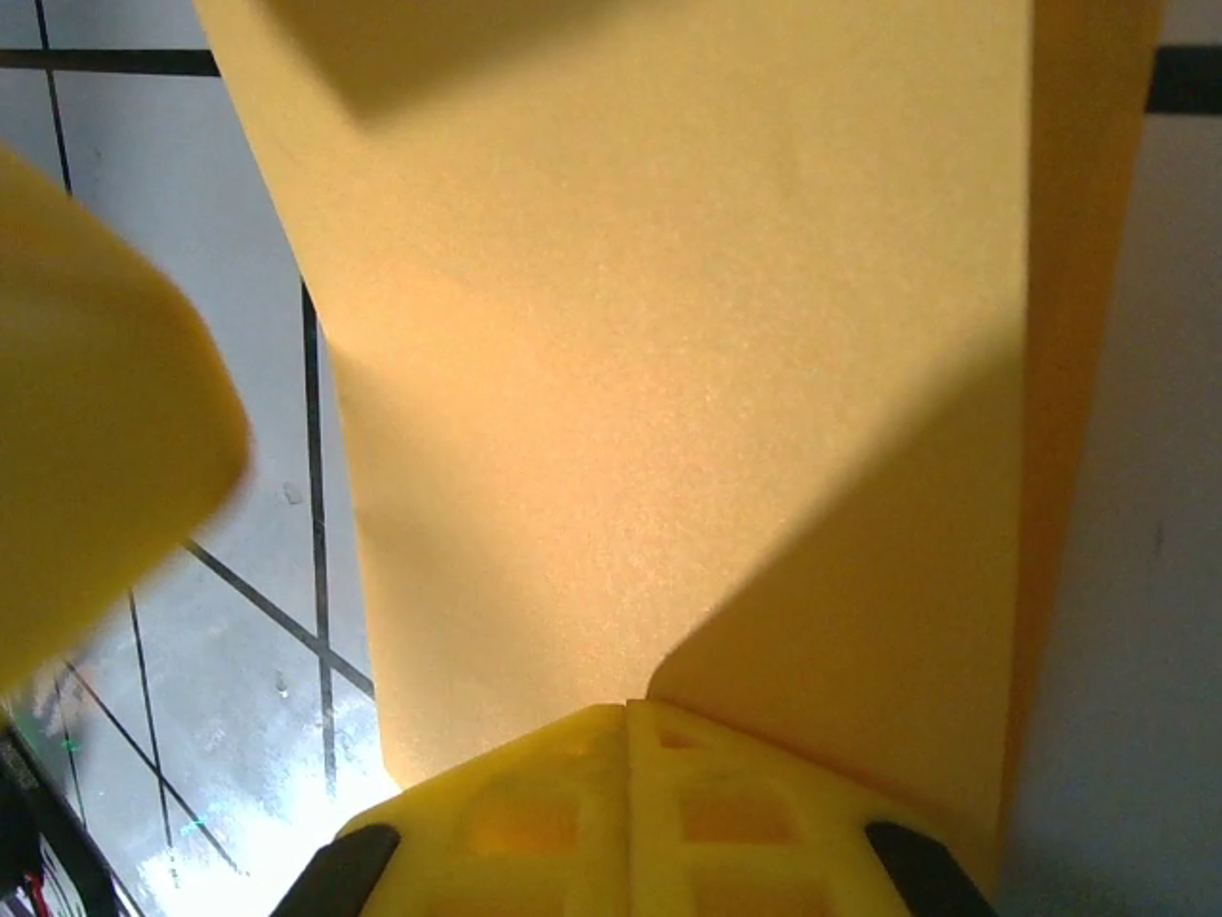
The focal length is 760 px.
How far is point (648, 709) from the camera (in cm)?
8.5
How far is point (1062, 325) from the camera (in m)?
0.055
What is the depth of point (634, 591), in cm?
8.7
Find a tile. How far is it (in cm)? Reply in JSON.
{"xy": [159, 153], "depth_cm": 13.9}
